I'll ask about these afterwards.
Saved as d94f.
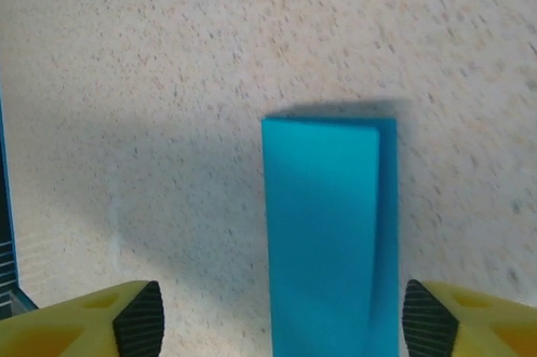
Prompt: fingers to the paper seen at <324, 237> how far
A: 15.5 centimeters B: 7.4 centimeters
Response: A

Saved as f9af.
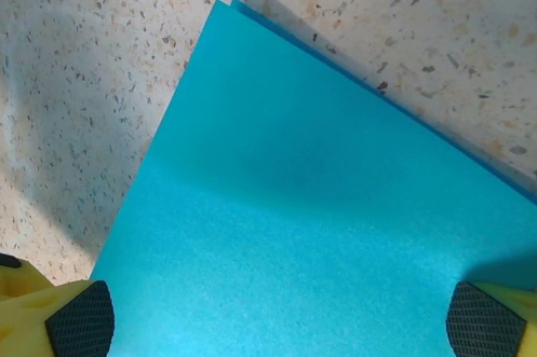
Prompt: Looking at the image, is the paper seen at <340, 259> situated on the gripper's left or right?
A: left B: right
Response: B

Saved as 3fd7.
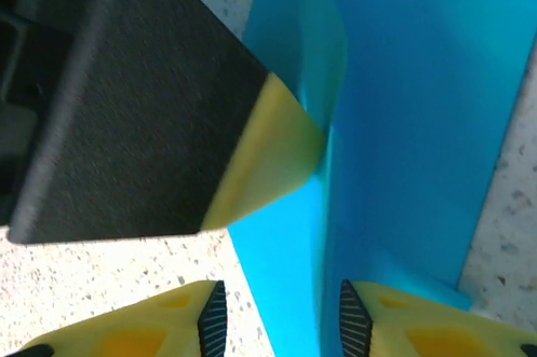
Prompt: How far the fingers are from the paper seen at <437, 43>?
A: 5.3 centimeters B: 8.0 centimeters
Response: B

